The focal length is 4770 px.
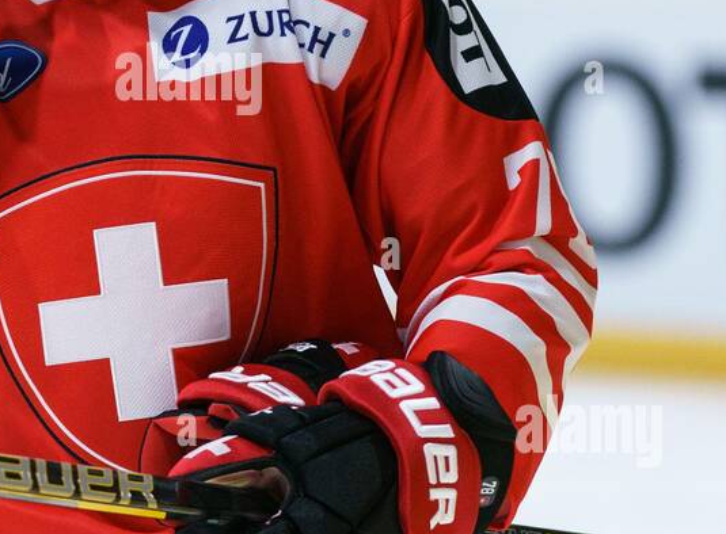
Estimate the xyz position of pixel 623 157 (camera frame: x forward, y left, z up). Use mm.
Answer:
(9969, -543, 228)

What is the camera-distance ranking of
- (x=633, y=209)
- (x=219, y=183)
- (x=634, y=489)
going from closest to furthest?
(x=219, y=183)
(x=634, y=489)
(x=633, y=209)

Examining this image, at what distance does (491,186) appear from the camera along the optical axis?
317 cm

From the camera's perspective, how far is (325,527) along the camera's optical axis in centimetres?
296

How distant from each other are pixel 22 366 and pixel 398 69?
32 centimetres

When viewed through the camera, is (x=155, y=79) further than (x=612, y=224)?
No

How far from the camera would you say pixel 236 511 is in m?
3.02

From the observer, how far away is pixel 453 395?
305cm

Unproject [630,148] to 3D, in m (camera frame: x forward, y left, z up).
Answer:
(9.98, -0.56, 0.25)

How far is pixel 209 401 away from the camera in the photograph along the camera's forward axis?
3.08 metres

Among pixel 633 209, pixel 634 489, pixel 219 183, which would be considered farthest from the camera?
pixel 633 209

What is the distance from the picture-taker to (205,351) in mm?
3159

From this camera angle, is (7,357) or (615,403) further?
(615,403)

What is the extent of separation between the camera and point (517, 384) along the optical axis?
10.2 ft

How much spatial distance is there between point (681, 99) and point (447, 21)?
267 inches

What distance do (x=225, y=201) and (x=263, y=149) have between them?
1.7 inches

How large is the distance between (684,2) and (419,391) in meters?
7.20

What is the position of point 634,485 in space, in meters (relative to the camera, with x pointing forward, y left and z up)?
(8.51, -0.48, -0.39)

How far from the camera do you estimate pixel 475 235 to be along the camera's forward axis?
3167 millimetres

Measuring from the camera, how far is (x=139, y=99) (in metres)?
3.14

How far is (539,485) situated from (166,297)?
5462mm

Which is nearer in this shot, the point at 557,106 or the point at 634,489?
the point at 634,489

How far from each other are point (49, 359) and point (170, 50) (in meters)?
0.22
